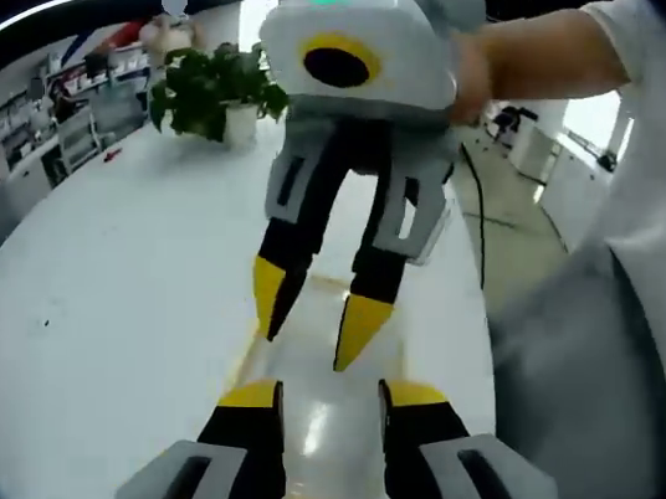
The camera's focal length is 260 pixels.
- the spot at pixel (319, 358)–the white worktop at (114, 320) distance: 0.262 m
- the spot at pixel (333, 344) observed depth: 0.254 m
